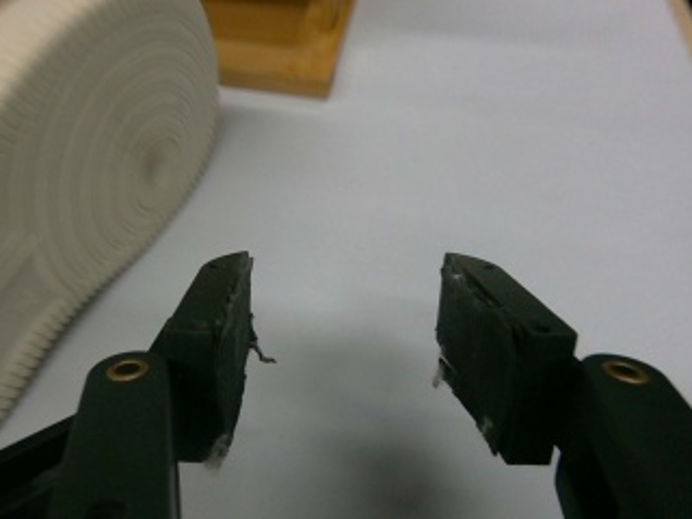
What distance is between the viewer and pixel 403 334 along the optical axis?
0.136 m

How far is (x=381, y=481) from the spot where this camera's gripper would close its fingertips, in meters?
0.047

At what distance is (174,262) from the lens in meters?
0.144

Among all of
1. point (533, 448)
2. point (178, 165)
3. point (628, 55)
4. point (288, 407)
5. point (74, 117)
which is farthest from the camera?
point (628, 55)

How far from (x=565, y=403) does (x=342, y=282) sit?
8.0cm

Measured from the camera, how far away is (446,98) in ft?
0.652

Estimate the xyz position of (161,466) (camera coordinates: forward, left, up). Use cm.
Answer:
(5.0, 2.0, -2.3)

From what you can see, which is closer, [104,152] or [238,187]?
[104,152]

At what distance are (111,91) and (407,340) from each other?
100 millimetres

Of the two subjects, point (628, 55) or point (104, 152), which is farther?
point (628, 55)

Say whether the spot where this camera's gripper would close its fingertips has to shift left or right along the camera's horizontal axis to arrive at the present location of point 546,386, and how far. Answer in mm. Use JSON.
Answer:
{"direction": "right", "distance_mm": 31}

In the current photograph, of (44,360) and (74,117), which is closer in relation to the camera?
(74,117)

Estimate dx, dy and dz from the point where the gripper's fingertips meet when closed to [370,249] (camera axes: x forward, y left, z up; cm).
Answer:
(3.9, -0.9, 1.0)

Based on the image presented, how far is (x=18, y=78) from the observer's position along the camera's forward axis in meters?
0.083

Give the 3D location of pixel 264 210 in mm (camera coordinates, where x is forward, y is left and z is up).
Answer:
(159, 28, 17)

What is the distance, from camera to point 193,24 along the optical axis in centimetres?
13.0

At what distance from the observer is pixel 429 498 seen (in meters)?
0.112

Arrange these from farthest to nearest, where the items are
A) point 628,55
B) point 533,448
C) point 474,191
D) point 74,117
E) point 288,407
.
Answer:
1. point 628,55
2. point 474,191
3. point 288,407
4. point 74,117
5. point 533,448

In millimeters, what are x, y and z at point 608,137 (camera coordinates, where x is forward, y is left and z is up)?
(190, -101, 47)

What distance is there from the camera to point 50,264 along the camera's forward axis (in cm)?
10.7

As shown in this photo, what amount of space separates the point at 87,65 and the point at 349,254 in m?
0.088

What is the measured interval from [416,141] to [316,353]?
95 mm

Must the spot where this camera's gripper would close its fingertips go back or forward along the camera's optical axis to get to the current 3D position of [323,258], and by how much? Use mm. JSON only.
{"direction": "forward", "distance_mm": 36}

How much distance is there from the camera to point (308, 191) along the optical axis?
0.540ft

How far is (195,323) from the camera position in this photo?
71 millimetres

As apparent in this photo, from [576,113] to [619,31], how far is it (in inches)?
2.90
